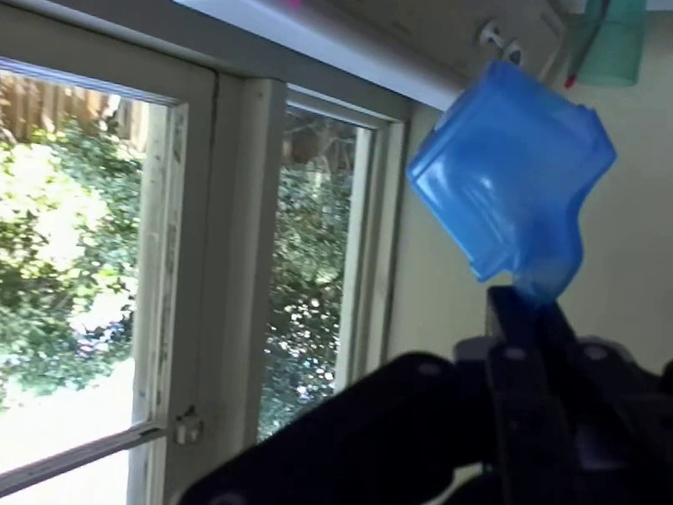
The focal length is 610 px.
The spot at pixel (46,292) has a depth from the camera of 71.3 cm.
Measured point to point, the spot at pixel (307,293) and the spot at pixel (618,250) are 55.7 cm apart.
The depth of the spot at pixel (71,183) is 71.5 cm.
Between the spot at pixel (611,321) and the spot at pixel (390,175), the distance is 47.5 cm.
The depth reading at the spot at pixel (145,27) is 65.2 cm.
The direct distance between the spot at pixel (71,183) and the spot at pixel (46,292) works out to 12.4 cm.
